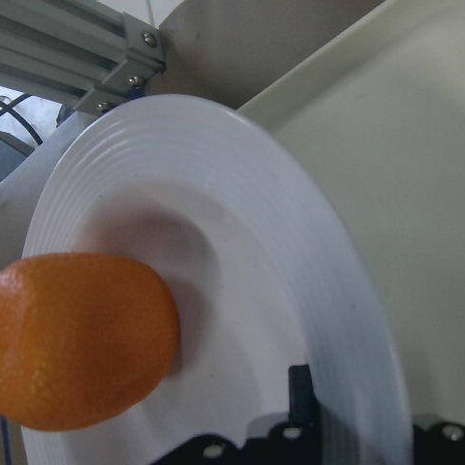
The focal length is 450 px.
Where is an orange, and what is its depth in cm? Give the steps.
Pixel: (76, 340)
Endpoints: (78, 253), (78, 428)
Span in the image = 428 - 253 = 175 px
Actual span ≈ 6.6 cm
Distance from the camera = focal length * actual span / span in the image = 450 * 6.6 / 175 = 17.0 cm
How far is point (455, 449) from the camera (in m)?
0.102
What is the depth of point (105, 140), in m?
0.171
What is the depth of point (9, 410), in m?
0.159
